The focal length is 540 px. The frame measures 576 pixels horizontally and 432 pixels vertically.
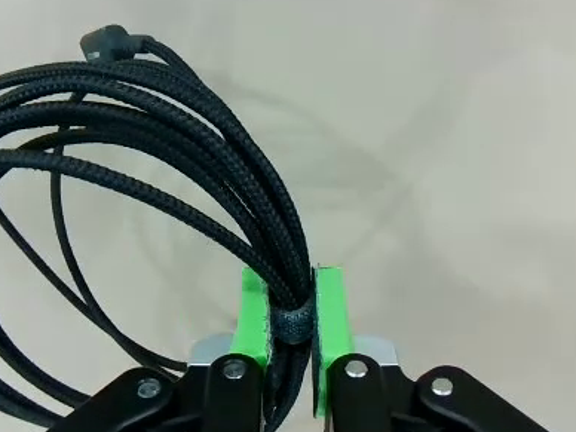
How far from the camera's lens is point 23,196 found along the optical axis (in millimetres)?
290

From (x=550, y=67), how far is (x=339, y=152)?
12.2cm

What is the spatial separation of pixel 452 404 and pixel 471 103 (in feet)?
0.65

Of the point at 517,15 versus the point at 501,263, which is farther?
the point at 501,263

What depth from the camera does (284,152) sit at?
274mm

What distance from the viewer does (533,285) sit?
27.6 centimetres

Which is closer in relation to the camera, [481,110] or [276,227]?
[276,227]

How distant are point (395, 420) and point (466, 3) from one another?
0.22m

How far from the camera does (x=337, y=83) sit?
0.869 ft

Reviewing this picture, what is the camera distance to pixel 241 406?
0.316ft

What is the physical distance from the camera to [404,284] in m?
0.28

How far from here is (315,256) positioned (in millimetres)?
283

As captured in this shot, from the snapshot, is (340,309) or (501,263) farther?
(501,263)

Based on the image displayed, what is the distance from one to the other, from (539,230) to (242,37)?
0.614 ft

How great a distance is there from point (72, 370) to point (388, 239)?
206 mm

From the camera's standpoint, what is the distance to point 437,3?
0.25 meters

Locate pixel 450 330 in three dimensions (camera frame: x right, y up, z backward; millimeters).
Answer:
(89, -63, -285)

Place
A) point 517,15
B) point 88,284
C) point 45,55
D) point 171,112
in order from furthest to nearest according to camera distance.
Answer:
point 88,284 > point 45,55 > point 517,15 > point 171,112

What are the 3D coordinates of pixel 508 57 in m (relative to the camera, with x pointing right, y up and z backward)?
(0.114, 0.080, -0.255)

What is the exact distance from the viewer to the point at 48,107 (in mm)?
121

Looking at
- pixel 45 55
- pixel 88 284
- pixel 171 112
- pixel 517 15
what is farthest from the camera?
pixel 88 284

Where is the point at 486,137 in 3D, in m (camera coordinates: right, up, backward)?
(0.102, 0.039, -0.264)

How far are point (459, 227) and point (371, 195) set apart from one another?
50 millimetres
